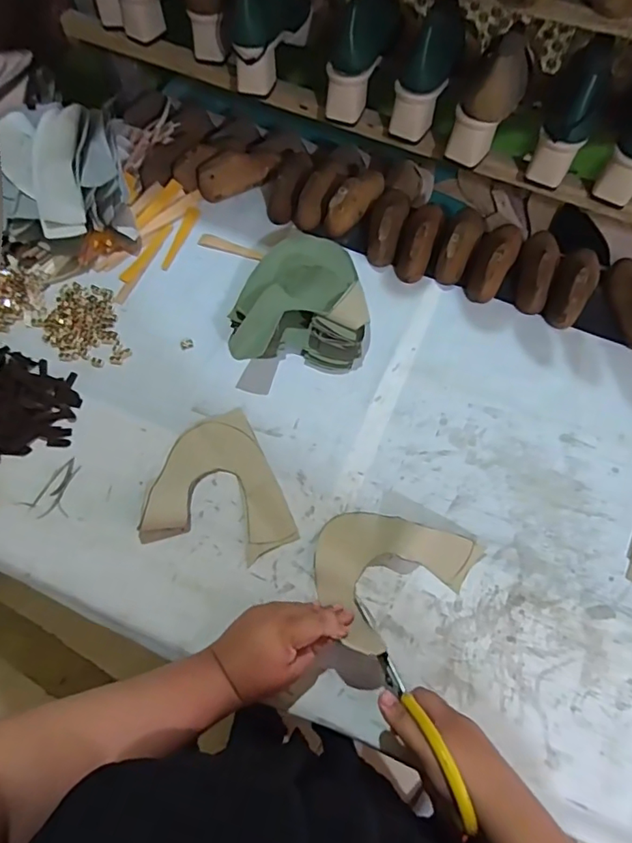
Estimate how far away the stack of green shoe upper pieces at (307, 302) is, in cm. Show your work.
Opposite edges: (305, 234), (306, 363)
True span ≈ 17.1 cm
Apparent span = √((306 - 305)² + (363 - 234)²) = 129 px
Focal length ≈ 520 px
Depth = focal length × true span / apparent span = 520 × 17.1 / 129 = 68.9 cm
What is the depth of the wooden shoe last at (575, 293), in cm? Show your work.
Opposite edges: (588, 249), (556, 328)
True span ≈ 11.3 cm
Apparent span = √((588 - 556)² + (328 - 249)²) = 85 px
Depth = focal length × true span / apparent span = 520 × 11.3 / 85 = 69.1 cm
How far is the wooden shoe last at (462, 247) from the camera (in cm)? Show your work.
Opposite edges: (475, 210), (439, 283)
True span ≈ 11.4 cm
Apparent span = √((475 - 439)² + (283 - 210)²) = 81 px
Depth = focal length × true span / apparent span = 520 × 11.4 / 81 = 73.2 cm
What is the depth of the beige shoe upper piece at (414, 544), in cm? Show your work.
Opposite edges: (315, 554), (483, 554)
True span ≈ 17.9 cm
Apparent span = 483 - 315 = 168 px
Depth = focal length × true span / apparent span = 520 × 17.9 / 168 = 55.4 cm
